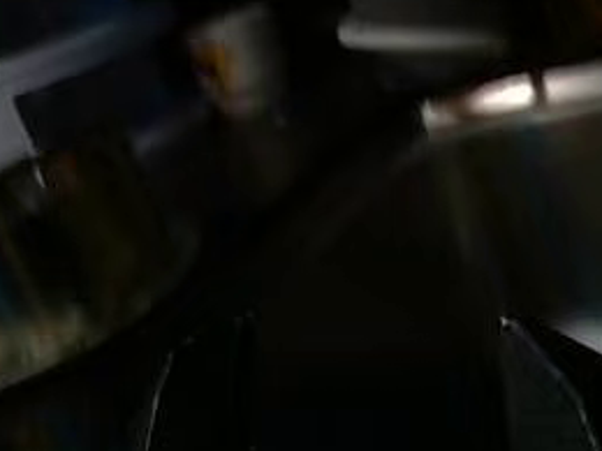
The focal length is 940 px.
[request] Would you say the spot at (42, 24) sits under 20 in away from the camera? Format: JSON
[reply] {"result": false}
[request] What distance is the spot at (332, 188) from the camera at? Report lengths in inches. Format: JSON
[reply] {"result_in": 22.7}
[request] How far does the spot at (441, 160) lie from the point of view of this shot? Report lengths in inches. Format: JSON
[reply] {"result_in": 25.0}
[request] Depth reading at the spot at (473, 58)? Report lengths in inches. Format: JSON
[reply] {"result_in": 25.3}
